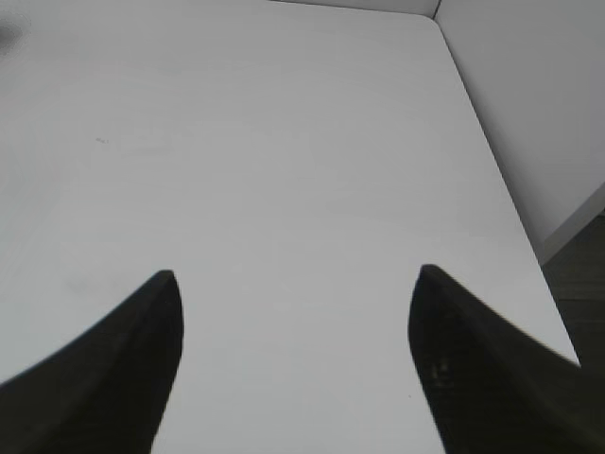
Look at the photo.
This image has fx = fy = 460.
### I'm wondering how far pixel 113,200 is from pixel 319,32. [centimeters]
Around 35.3cm.

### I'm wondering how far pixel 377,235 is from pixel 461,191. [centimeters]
Around 11.1cm.

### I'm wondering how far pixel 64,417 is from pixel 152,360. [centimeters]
Around 3.6cm.

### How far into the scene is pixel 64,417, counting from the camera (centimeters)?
Approximately 6.1cm.

